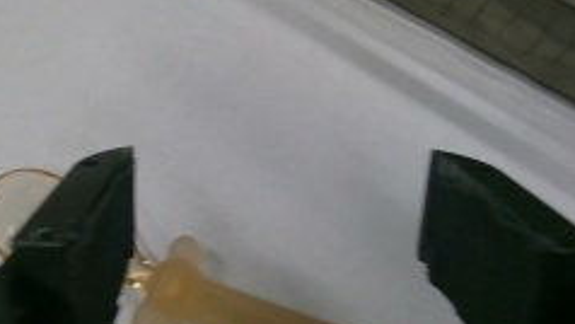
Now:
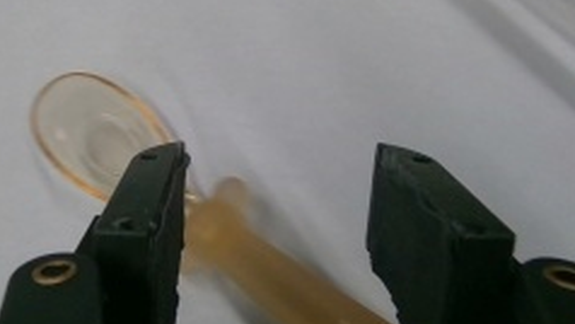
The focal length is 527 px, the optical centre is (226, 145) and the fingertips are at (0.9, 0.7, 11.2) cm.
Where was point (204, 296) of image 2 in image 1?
out of view
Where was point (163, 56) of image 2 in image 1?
[95, 141]
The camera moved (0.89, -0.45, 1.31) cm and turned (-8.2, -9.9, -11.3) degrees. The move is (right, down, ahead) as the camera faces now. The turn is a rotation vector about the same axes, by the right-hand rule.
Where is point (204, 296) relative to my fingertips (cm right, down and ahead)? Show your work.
Match in image 1: out of view, so can't triangulate
Estimated depth ≈ 12.4 cm
Right of the camera = (x − centre x) × depth / focal length = (204 − 226) × 12.4 / 527 = -0.5 cm
Down from the camera = (y − centre y) × depth / focal length = (296 − 145) × 12.4 / 527 = 3.6 cm
From the fingertips = (right, down, depth) − fingertips = (-0.5, 3.6, 12.4) − (0.9, 0.7, 11.2) = (-1.4, 2.9, 1.2) cm
Between the fingers? no
